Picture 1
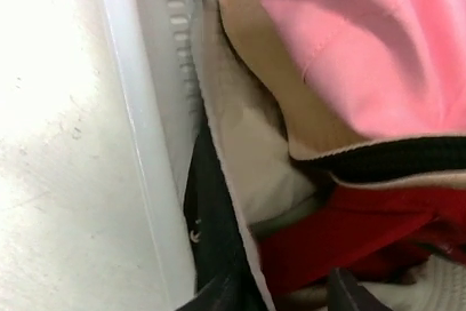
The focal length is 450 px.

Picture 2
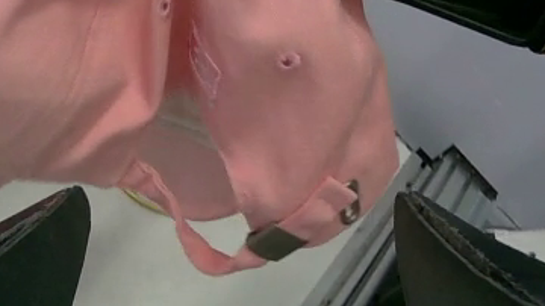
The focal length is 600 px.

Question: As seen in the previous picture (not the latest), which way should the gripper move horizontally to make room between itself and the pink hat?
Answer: left

